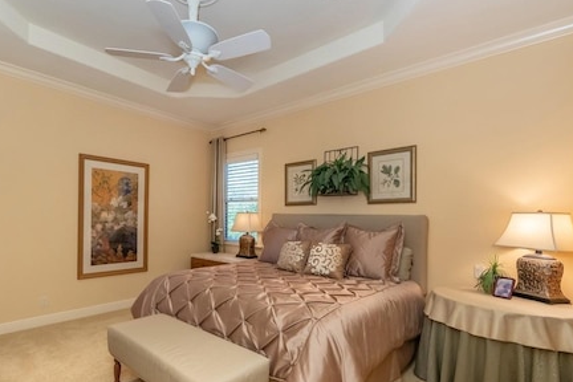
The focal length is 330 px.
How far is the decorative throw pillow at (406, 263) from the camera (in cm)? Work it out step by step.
Endpoints: (408, 247), (404, 281)
True span ≈ 32.9 cm
Span in pixels = √((408 − 404)² + (281 − 247)²) = 34 px
Distance = focal length × true span ÷ span in pixels = 330 × 32.9 ÷ 34 = 319.3 cm
